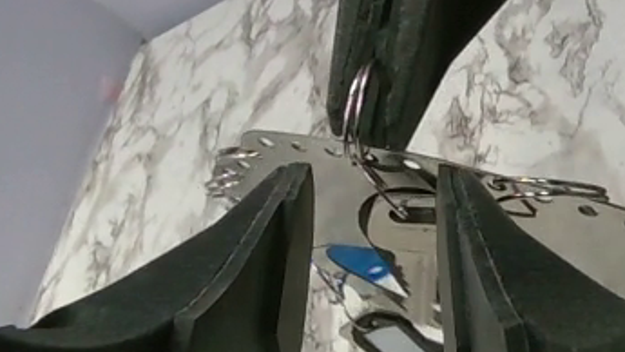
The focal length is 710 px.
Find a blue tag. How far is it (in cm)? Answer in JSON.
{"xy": [365, 265], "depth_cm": 17.3}
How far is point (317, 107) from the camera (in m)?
0.627
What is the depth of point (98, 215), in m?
0.746
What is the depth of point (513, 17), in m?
0.548
